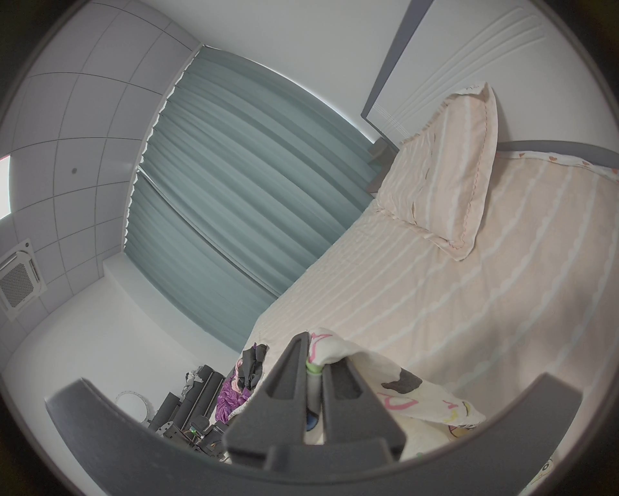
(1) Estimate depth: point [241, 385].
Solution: Roughly 2.1 feet
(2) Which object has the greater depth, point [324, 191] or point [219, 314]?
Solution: Point [219, 314]
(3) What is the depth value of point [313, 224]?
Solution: Roughly 5.0 feet
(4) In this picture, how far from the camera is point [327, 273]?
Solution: Roughly 3.1 feet
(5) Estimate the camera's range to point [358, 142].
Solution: Roughly 4.1 feet
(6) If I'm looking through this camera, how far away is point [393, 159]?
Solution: Roughly 3.5 feet
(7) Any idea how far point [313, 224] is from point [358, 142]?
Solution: Roughly 2.7 feet
